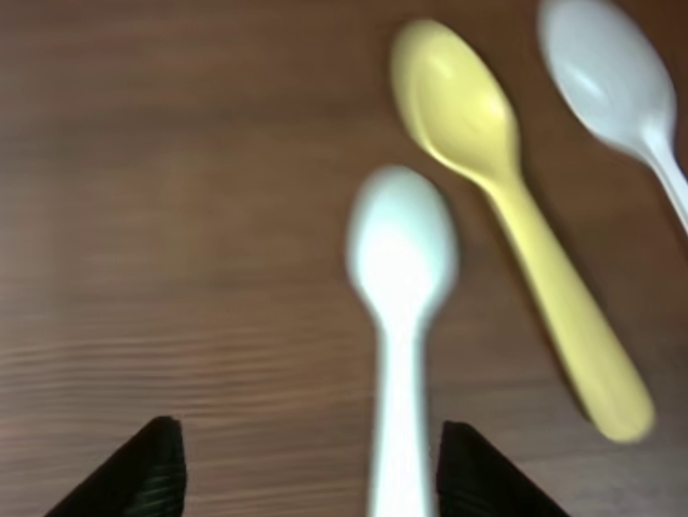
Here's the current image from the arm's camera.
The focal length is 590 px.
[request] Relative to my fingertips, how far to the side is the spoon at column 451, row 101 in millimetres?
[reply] 49 mm to the right
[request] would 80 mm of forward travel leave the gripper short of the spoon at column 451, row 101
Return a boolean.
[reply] true
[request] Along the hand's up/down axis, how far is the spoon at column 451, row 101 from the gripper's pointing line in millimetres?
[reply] 26 mm up
